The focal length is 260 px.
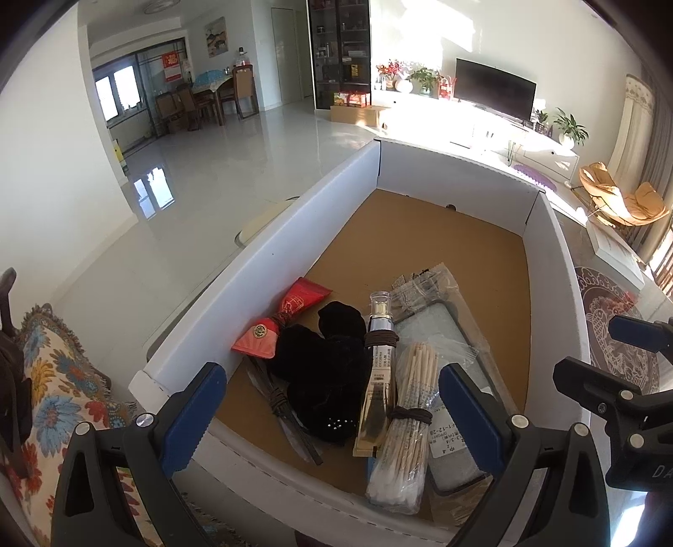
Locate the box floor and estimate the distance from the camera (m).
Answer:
(442, 235), 0.388 m

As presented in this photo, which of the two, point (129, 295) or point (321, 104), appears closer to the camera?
point (129, 295)

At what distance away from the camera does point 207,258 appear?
1404 millimetres

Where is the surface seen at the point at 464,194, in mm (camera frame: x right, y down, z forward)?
(254, -184, 421)

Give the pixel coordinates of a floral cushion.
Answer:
(55, 379)

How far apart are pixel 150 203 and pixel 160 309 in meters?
1.454

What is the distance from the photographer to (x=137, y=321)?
1146 mm

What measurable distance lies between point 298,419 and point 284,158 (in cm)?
245.4

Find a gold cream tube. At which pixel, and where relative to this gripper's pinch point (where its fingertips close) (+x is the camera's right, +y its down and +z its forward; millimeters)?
(379, 379), offset (37, 31, 53)

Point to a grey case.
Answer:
[436, 327]

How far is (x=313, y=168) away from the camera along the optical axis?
2.009 m

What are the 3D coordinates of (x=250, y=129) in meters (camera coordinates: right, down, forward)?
(-1.107, -2.230, 2.965)

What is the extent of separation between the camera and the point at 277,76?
3.288 meters

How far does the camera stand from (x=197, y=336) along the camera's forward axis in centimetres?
18.2

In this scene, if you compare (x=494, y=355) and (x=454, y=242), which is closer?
(x=494, y=355)

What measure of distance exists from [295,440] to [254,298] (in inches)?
5.54

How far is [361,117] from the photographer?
277.7 centimetres

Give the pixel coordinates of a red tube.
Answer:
(286, 318)

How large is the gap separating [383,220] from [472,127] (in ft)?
8.814

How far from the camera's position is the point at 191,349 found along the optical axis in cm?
17.8

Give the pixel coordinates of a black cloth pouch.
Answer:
[328,379]

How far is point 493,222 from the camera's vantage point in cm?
41.5

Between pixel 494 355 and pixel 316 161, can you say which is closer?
pixel 494 355
